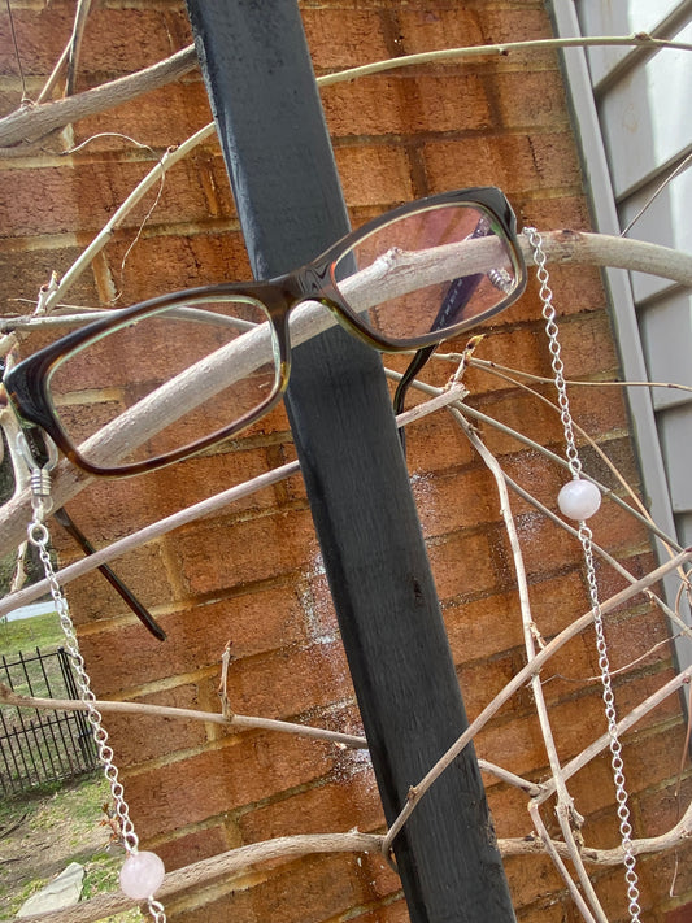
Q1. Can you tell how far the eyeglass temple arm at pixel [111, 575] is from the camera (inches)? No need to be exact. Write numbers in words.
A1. Thirteen inches

